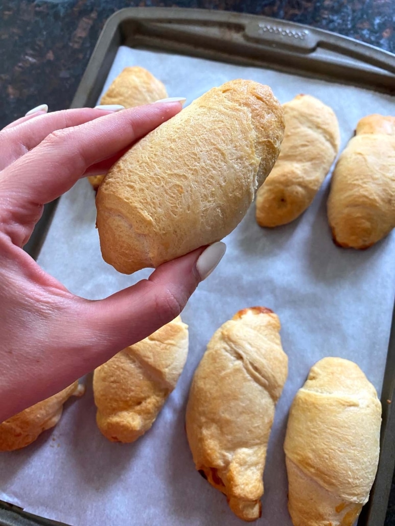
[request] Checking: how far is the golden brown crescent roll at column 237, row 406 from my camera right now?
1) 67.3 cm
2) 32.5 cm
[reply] 2
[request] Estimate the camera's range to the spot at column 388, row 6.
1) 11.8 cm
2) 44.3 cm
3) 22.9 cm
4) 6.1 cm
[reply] 2
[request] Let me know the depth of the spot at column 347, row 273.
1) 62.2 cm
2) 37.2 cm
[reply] 2
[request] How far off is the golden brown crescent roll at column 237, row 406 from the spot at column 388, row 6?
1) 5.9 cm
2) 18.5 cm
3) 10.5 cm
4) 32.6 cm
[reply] 4
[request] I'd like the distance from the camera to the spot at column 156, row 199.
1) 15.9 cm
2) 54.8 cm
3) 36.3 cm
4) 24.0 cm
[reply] 4
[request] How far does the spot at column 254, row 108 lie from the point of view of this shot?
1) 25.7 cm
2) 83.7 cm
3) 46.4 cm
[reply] 1
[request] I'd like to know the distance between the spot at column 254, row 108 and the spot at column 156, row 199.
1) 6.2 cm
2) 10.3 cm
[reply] 1
